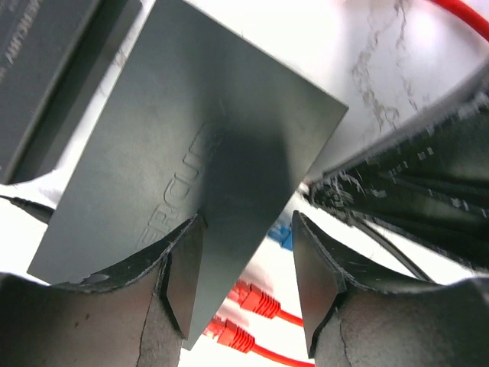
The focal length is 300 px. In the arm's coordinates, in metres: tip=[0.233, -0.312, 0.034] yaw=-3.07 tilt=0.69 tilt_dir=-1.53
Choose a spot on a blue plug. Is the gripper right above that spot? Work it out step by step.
Blue plug: pixel (283, 232)
Where the gripper would land: (245, 220)
Gap right in the image ≈ 0.020 m
Gap up in the image ≈ -0.010 m
Image right, in the arm's axes = (cos(yaw), sin(yaw)) = (cos(-3.07), sin(-3.07)) = (-0.997, -0.072)
Image up, in the arm's axes = (-sin(yaw), cos(yaw)) = (0.072, -0.997)
Move = gap right × image right + gap up × image up = 0.020 × (-0.997, -0.072) + (-0.010) × (0.072, -0.997) = (-0.021, 0.009) m
New position = tip + move = (0.233, -0.312) + (-0.021, 0.009) = (0.212, -0.303) m
Length of the move = √((-0.021)² + 0.009²) = 0.023 m
Lined up (within 0.02 m)? 0.023 ≥ 0.02, so no
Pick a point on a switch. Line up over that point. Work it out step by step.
Switch: pixel (206, 130)
Where the gripper would land: (245, 220)
Gap right in the image ≈ -0.018 m
Gap up in the image ≈ 0.044 m
Image right, in the arm's axes = (cos(yaw), sin(yaw)) = (cos(-3.07), sin(-3.07)) = (-0.997, -0.072)
Image up, in the arm's axes = (-sin(yaw), cos(yaw)) = (0.072, -0.997)
Move = gap right × image right + gap up × image up = -0.018 × (-0.997, -0.072) + 0.044 × (0.072, -0.997) = (0.021, -0.043) m
New position = tip + move = (0.233, -0.312) + (0.021, -0.043) = (0.254, -0.355) m
Length of the move = √(0.021² + (-0.043)²) = 0.048 m
Lined up before moving (within 0.02 m)? 0.048 ≥ 0.02, so no
